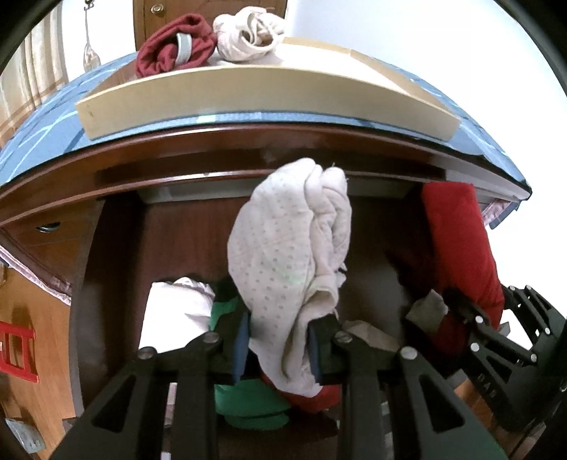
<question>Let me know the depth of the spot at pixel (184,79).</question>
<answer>8.5 cm</answer>
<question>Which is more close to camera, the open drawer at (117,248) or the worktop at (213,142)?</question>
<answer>the worktop</answer>
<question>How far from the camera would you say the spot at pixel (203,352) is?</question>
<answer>6.8 cm</answer>
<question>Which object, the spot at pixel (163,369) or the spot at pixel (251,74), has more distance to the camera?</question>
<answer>the spot at pixel (251,74)</answer>
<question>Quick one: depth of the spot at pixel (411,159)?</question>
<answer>15.4 cm</answer>
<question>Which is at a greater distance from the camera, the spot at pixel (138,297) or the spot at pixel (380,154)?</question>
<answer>the spot at pixel (138,297)</answer>
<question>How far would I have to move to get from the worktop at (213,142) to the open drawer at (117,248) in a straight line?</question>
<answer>15.3 cm</answer>
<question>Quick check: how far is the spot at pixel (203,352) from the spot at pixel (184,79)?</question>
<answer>13.1 cm</answer>
